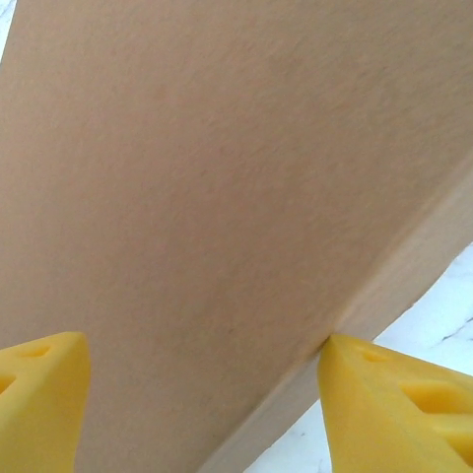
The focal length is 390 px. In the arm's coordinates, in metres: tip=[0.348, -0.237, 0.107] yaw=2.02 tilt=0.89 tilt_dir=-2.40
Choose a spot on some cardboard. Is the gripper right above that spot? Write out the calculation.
Cardboard: pixel (215, 184)
Where the gripper would land: (214, 355)
Offset right in the image ≈ 0.006 m
Offset up in the image ≈ 0.043 m
Image right, in the arm's axes = (cos(yaw), sin(yaw)) = (cos(2.02), sin(2.02)) = (-0.434, 0.901)
Image up, in the arm's axes = (-sin(yaw), cos(yaw)) = (-0.901, -0.434)
Move = offset right × image right + offset up × image up = 0.006 × (-0.434, 0.901) + 0.043 × (-0.901, -0.434) = (-0.041, -0.013) m
New position = tip + move = (0.348, -0.237) + (-0.041, -0.013) = (0.307, -0.250) m
Distance to move = √((-0.041)² + (-0.013)²) = 0.043 m
Lined up (within 0.02 m)? 0.043 ≥ 0.02, so no
